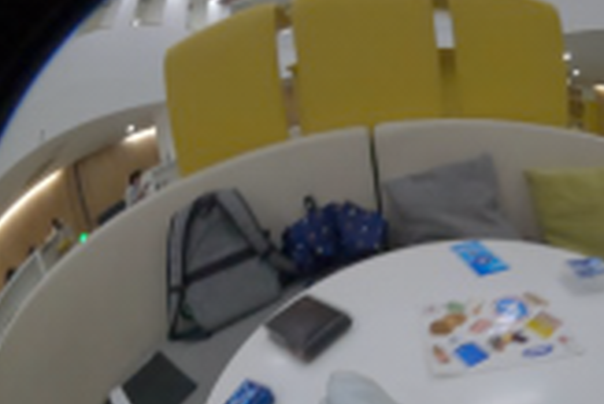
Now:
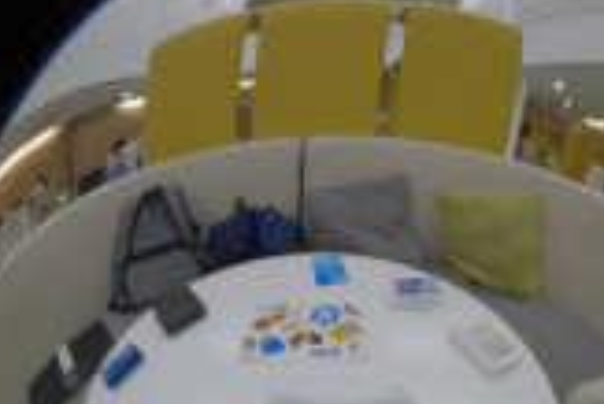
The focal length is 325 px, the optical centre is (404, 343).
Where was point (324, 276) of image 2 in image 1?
[478, 265]
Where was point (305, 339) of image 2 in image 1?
[507, 339]
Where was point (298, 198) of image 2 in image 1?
[375, 190]
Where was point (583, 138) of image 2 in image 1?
[598, 105]
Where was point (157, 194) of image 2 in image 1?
[210, 202]
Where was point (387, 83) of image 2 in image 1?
[444, 64]
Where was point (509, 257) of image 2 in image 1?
out of view
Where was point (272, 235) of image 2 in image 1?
[358, 232]
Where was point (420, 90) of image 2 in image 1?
[478, 69]
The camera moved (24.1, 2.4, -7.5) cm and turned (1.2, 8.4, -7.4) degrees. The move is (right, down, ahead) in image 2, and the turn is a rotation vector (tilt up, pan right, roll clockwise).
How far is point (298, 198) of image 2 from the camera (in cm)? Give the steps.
Same point in image 1: (375, 190)
Lens distortion: too large to triangulate
Depth ≈ 123.8 cm
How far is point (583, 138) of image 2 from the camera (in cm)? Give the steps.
Same point in image 1: (598, 105)
Lens distortion: too large to triangulate
Depth ≈ 632.1 cm
